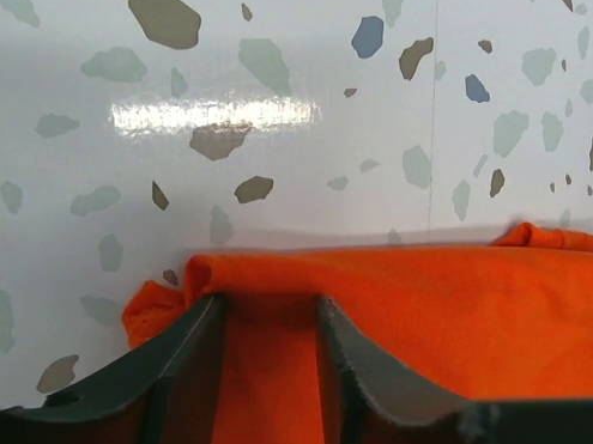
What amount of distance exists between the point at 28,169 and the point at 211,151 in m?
0.052

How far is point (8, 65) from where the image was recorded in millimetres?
121

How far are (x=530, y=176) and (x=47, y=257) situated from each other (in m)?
0.201

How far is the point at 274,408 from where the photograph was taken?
16.2 cm

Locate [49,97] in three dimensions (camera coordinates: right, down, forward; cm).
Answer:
(-6.7, -3.4, 12.7)

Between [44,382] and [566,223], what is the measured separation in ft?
0.780

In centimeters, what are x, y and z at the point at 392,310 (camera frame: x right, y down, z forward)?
(3.5, 3.2, 17.1)

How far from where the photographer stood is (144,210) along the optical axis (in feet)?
0.469

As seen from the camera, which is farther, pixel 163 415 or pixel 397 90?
pixel 397 90

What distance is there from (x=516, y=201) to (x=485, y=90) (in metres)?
0.055

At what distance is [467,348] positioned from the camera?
0.636 feet

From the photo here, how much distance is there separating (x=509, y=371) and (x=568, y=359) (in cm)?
4.0

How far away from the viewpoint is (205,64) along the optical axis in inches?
5.65

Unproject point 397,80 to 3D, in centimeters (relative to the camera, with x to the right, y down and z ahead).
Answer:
(3.8, -5.3, 17.5)

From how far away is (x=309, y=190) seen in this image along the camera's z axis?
6.58 inches

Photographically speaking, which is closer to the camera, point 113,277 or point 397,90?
point 113,277

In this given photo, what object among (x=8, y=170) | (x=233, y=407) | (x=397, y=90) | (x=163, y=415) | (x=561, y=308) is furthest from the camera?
(x=561, y=308)

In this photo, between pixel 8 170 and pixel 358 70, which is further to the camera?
pixel 358 70

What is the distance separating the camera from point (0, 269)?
0.129m

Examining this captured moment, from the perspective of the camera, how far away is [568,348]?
0.224m

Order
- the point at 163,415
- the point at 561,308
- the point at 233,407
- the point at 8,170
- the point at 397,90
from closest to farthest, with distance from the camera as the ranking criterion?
the point at 163,415 < the point at 8,170 < the point at 233,407 < the point at 397,90 < the point at 561,308

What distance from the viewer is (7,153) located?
0.409 ft

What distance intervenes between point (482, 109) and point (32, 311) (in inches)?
7.17
